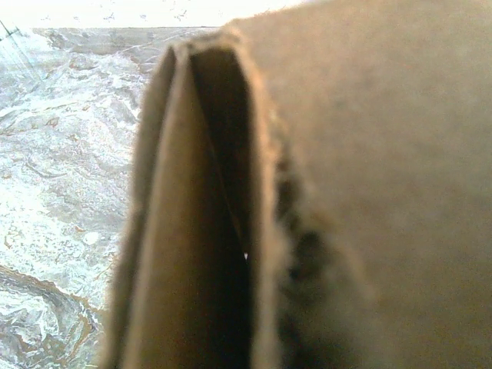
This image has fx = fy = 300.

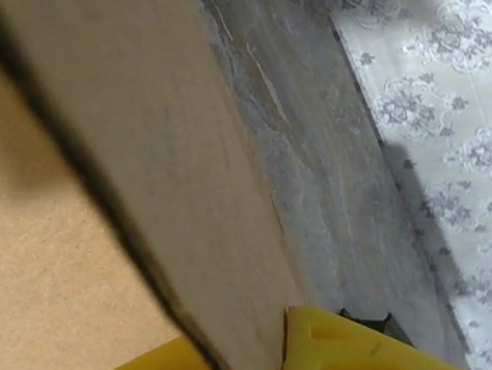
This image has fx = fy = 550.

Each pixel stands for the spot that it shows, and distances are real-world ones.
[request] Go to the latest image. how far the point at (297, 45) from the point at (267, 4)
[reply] 4.3 centimetres
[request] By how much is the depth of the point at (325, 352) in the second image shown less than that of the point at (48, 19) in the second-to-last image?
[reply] 39.4 centimetres
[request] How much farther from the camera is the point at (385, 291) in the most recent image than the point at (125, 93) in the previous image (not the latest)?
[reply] 16.8 centimetres
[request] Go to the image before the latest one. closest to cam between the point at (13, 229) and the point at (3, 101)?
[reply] The point at (13, 229)
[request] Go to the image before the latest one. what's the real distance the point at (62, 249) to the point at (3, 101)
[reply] 25.1 centimetres
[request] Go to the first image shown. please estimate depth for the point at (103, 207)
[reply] 22.5 centimetres
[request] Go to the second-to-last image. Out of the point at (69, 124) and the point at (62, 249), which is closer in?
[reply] The point at (62, 249)
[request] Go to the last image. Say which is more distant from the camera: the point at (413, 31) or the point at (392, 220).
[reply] The point at (392, 220)
